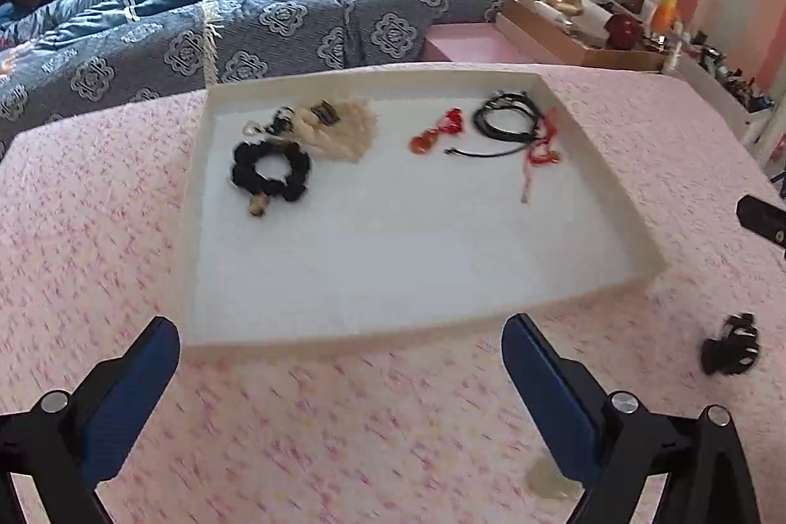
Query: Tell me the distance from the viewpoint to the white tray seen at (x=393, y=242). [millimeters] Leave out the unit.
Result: 266
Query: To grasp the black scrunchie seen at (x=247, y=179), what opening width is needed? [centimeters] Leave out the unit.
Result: 5.7
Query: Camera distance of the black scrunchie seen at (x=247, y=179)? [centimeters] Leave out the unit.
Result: 27.8
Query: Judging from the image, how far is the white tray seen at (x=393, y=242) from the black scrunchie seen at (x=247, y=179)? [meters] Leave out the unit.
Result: 0.112
